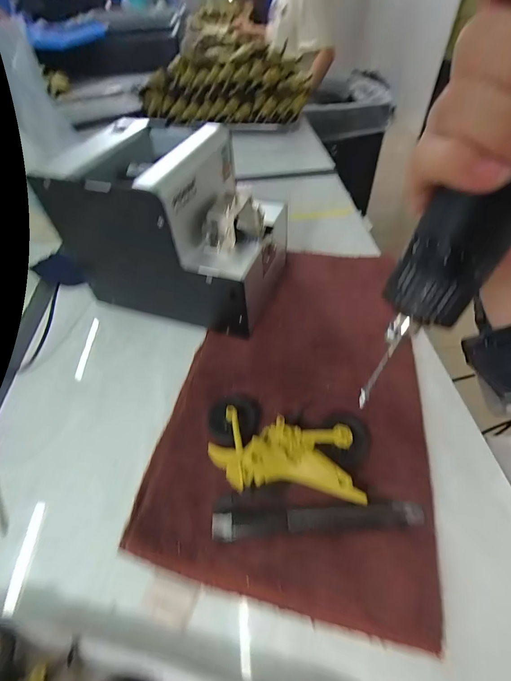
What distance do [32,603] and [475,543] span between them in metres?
0.271

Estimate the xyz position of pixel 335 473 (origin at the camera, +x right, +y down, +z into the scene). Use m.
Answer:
(0.054, 0.090, 0.217)

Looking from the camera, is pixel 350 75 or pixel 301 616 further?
pixel 350 75

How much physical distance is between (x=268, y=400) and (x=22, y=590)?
19.3 centimetres

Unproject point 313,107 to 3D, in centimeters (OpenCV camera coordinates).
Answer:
(19.5, -78.3, 108.5)

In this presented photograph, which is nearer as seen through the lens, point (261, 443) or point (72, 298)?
point (261, 443)

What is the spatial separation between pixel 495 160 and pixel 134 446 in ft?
0.911

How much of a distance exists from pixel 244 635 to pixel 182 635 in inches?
1.37

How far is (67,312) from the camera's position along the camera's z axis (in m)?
0.343

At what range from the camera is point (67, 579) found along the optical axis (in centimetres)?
19.6

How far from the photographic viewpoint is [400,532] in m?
0.204

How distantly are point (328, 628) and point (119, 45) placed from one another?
4.740 feet

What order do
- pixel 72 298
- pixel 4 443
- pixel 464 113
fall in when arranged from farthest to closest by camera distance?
pixel 72 298 > pixel 4 443 > pixel 464 113

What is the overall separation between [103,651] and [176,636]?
3.8cm

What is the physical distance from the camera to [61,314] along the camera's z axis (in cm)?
34.2

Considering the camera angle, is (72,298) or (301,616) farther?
(72,298)

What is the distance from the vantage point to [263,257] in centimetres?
29.8

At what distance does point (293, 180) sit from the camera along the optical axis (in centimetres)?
53.7

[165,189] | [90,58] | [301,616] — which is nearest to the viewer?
[301,616]

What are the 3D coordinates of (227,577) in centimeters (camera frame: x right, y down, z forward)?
(-1.7, 14.4, 19.6)

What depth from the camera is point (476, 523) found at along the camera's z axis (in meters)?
0.214

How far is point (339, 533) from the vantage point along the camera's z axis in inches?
8.05

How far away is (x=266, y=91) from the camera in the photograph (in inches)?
25.14
